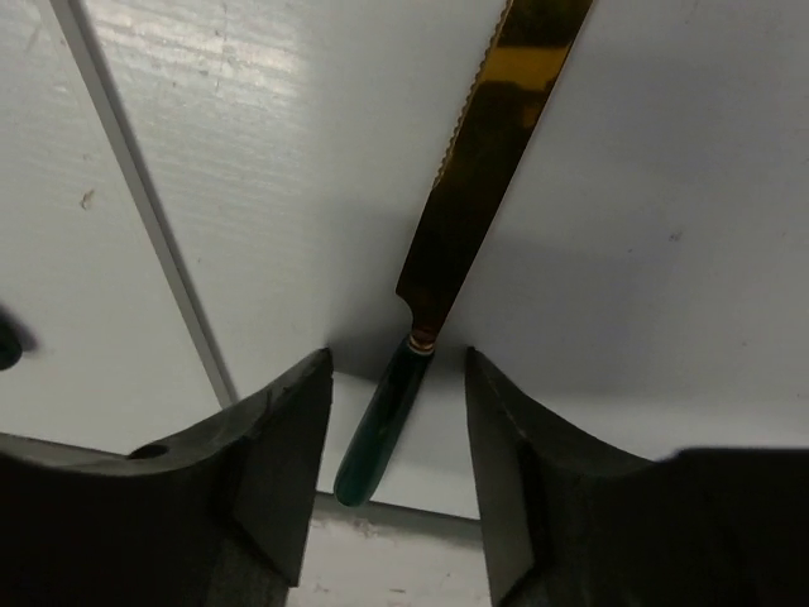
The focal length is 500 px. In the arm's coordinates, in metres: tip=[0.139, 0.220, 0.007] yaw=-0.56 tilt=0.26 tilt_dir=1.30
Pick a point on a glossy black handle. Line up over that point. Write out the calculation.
Glossy black handle: pixel (377, 433)
Spot straight below the gripper: (396, 362)
Offset right in the picture ≈ -0.006 m
Offset up in the picture ≈ -0.023 m
Picture right, in the arm's axes = (cos(yaw), sin(yaw)) = (cos(-0.56), sin(-0.56)) = (0.847, -0.531)
Picture up, in the arm's axes = (-sin(yaw), cos(yaw)) = (0.531, 0.847)
Move = offset right * picture right + offset up * picture up = -0.006 * (0.847, -0.531) + (-0.023) * (0.531, 0.847) = (-0.017, -0.016) m
New position = tip + move = (0.139, 0.220) + (-0.017, -0.016) = (0.122, 0.204) m
Length of the move = sqrt((-0.017)^2 + (-0.016)^2) = 0.023 m
Lined up before moving (within 0.02 m)? 0.023 >= 0.02, so no
